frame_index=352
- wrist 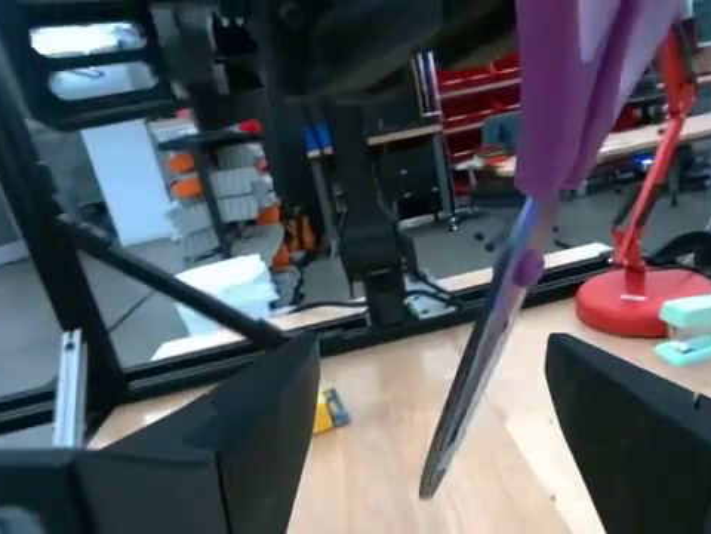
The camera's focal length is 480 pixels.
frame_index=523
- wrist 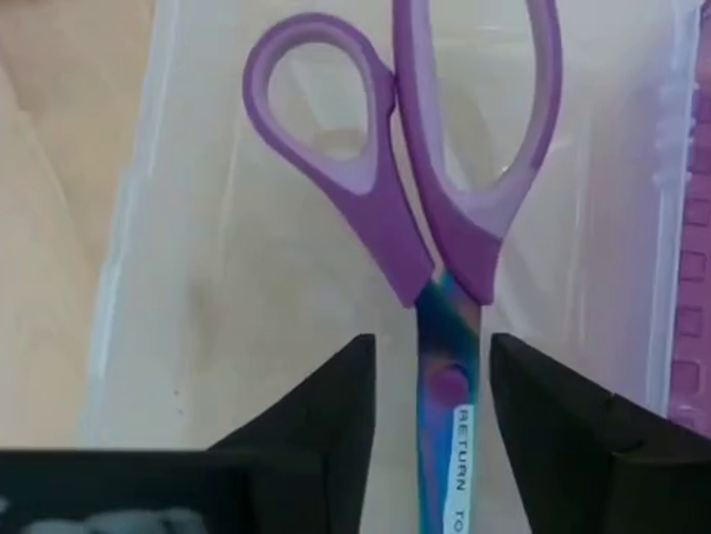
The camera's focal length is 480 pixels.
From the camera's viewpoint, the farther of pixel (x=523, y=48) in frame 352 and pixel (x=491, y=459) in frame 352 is pixel (x=491, y=459) in frame 352.
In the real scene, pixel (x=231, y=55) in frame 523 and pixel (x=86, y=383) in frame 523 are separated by 0.1 meters, point to point.
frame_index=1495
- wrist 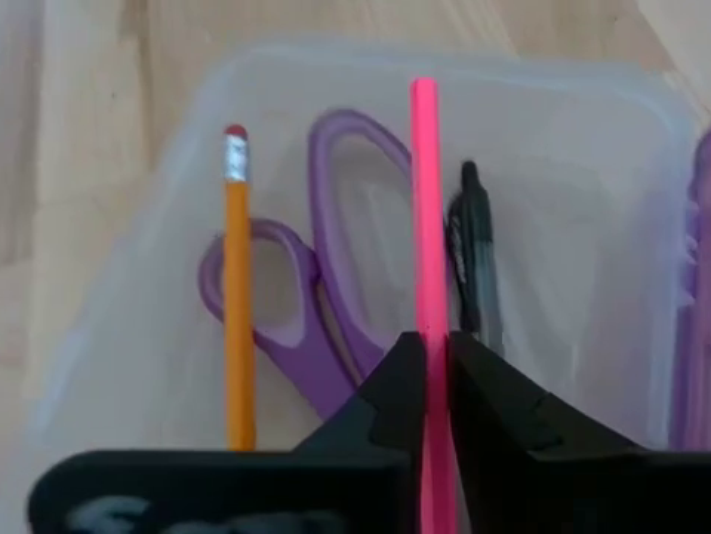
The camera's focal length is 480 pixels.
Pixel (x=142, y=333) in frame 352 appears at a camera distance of 3.1 meters.
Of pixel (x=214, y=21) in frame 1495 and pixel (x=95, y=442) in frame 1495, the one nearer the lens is pixel (x=95, y=442) in frame 1495.
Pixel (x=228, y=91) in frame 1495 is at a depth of 0.2 meters.
